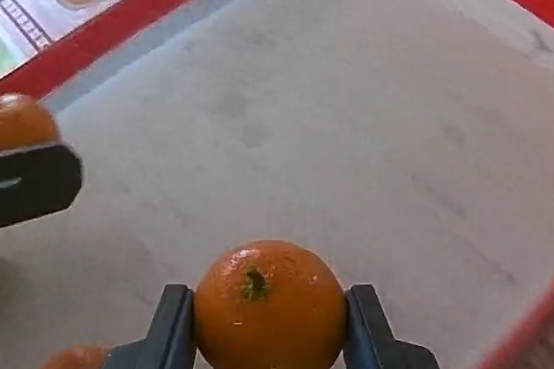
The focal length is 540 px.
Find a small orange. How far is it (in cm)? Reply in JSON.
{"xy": [268, 306], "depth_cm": 10.3}
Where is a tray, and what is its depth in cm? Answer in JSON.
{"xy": [356, 84], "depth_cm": 21.1}
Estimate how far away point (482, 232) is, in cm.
16.6
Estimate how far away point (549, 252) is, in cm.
15.6
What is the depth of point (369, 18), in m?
0.232
